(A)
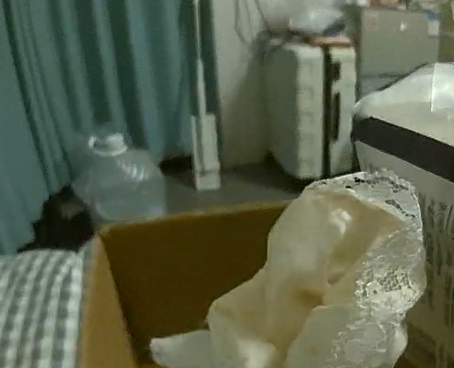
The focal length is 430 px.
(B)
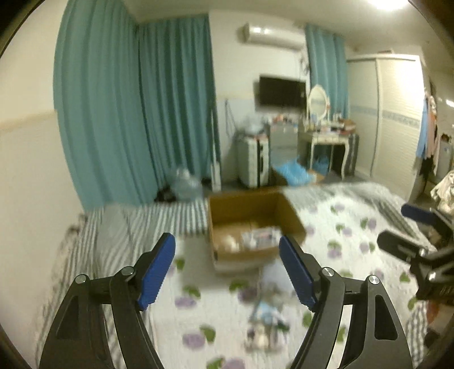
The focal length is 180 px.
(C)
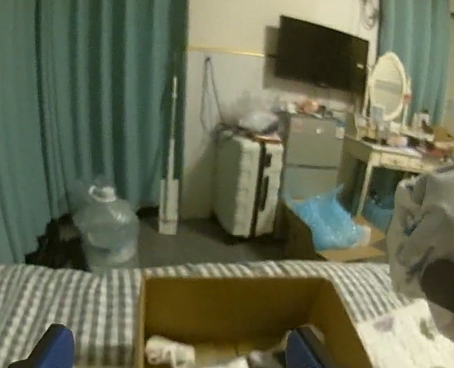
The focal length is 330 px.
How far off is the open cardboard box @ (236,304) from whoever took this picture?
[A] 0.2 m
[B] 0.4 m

[B] 0.4 m

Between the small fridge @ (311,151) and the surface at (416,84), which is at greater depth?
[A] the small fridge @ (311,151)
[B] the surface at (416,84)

[B] the surface at (416,84)

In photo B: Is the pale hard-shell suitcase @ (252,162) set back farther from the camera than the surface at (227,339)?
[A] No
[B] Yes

[B] Yes

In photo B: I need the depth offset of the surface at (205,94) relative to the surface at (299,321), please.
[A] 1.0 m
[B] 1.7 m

[B] 1.7 m

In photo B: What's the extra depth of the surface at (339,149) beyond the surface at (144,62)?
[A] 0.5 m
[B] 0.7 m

[B] 0.7 m

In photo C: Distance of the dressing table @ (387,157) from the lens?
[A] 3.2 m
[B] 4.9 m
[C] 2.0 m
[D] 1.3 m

[C] 2.0 m

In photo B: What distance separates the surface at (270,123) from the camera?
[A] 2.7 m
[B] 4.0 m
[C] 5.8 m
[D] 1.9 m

[D] 1.9 m

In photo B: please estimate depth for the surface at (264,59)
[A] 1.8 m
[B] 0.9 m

[A] 1.8 m

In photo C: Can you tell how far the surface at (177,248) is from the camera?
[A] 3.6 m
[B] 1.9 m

[B] 1.9 m

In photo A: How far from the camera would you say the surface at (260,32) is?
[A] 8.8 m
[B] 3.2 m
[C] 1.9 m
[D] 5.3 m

[C] 1.9 m

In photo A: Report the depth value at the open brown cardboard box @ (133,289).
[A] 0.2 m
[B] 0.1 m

[A] 0.2 m

